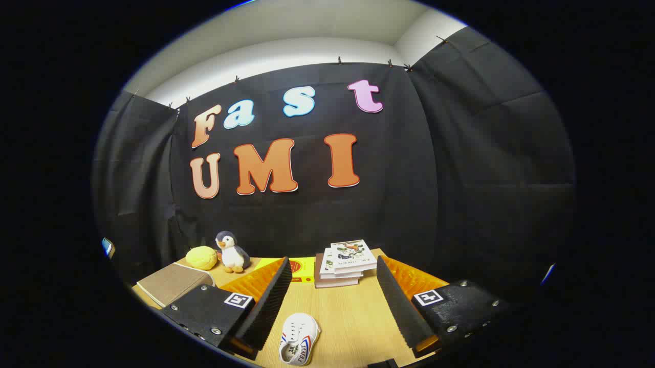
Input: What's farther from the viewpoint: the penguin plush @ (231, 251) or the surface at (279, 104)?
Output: the surface at (279, 104)
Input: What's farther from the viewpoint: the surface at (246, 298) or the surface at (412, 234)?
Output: the surface at (412, 234)
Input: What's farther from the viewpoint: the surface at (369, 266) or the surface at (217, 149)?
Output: the surface at (217, 149)
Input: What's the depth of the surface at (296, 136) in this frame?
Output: about 0.819 m
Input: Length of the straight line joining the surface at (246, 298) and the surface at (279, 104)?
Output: about 1.018 m
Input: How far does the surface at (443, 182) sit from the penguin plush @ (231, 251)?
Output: about 1.099 m
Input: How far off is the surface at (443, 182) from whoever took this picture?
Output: about 0.754 m
